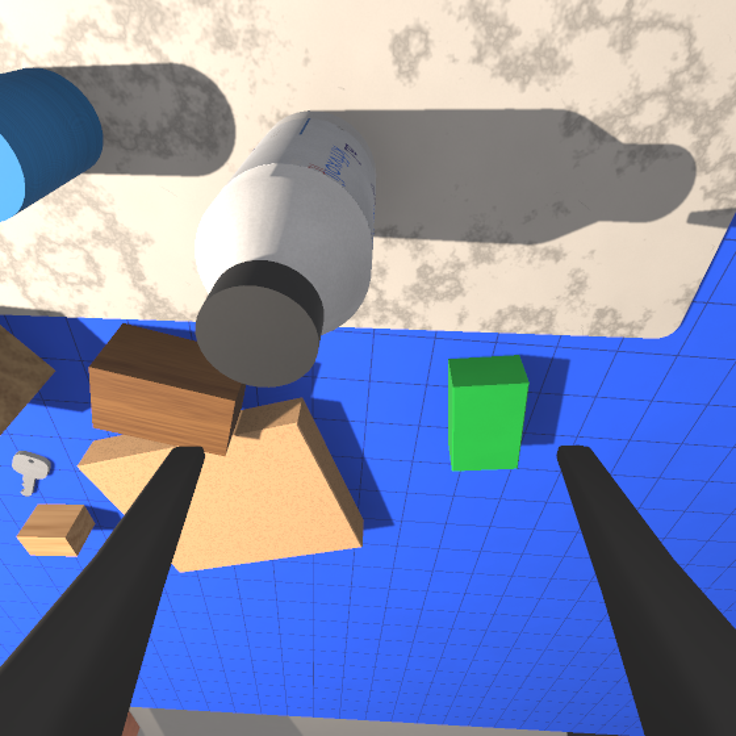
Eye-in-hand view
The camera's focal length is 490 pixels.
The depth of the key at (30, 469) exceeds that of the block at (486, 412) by 0.078 m.
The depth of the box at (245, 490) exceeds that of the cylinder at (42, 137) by 0.152 m.
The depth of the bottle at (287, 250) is 0.126 m.
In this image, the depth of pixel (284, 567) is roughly 0.429 m.
